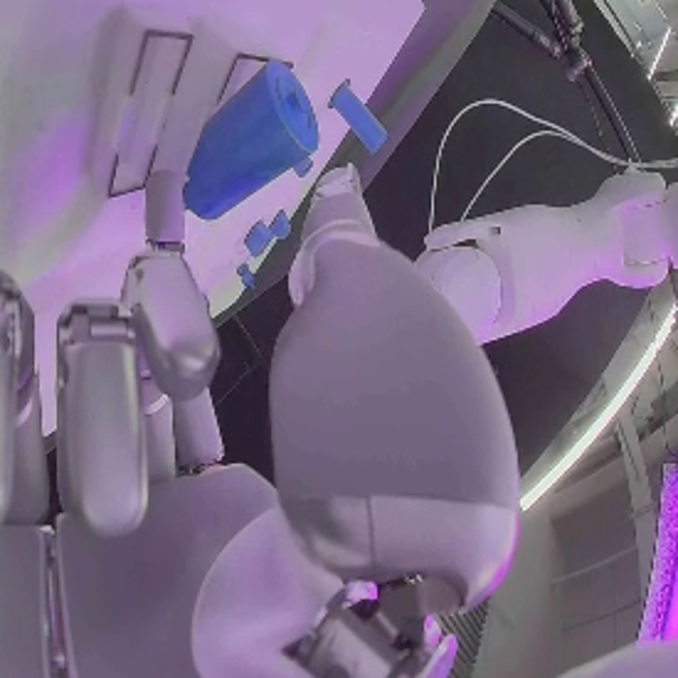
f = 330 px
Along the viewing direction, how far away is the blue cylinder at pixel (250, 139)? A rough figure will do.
10 cm
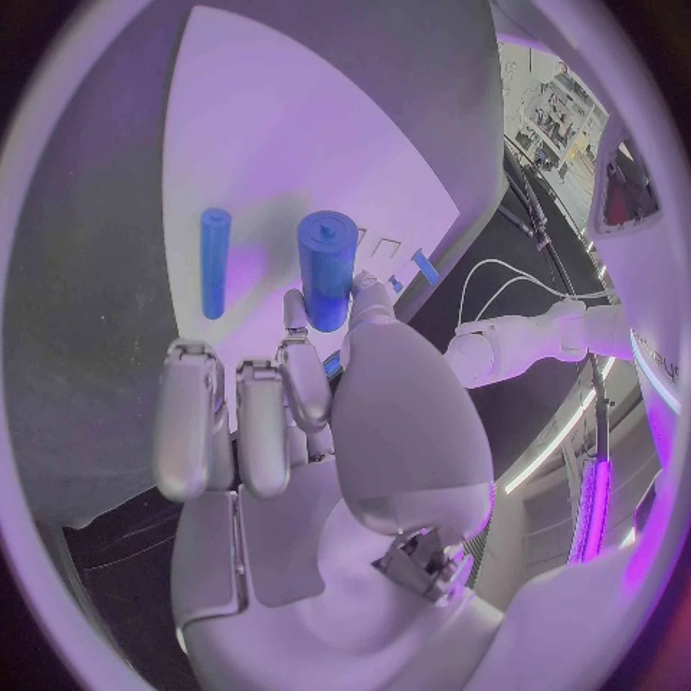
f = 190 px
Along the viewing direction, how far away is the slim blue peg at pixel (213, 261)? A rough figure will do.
8 cm
